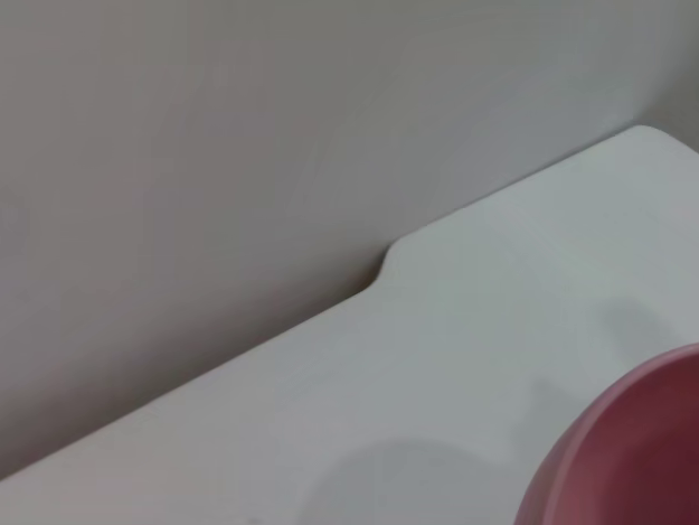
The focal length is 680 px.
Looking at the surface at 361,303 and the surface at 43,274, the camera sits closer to the surface at 43,274.
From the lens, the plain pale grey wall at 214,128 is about 28.0 cm away.
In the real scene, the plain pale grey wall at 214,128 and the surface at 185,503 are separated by 16.3 cm, point to point.
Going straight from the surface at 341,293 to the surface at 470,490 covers 16.3 cm.
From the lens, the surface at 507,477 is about 34.5 cm away.
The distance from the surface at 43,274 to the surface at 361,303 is 19.4 cm.
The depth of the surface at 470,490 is 33.5 cm.
